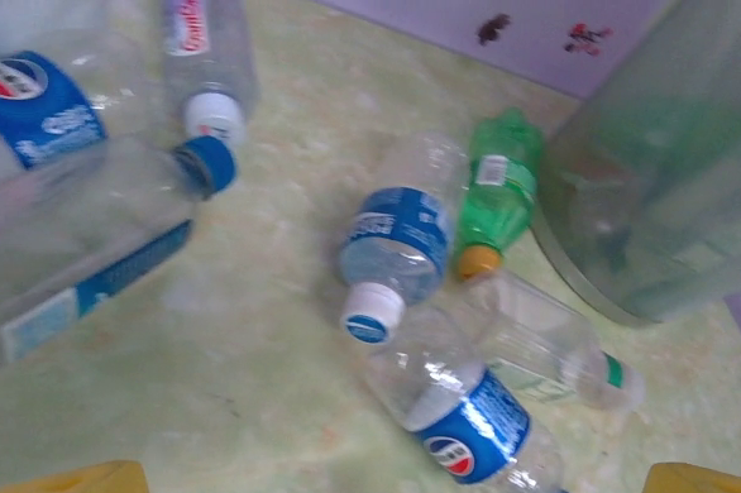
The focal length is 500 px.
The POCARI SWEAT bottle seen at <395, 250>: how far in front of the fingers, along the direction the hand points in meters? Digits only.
0.186

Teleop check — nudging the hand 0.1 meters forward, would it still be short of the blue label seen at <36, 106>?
Yes.

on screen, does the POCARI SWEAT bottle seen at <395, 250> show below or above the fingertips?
Above.

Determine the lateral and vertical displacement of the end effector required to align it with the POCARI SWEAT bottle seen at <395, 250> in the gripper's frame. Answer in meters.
left: 0.001 and down: 0.037

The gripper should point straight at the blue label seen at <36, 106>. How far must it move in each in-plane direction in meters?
left: 0.152 and up: 0.043

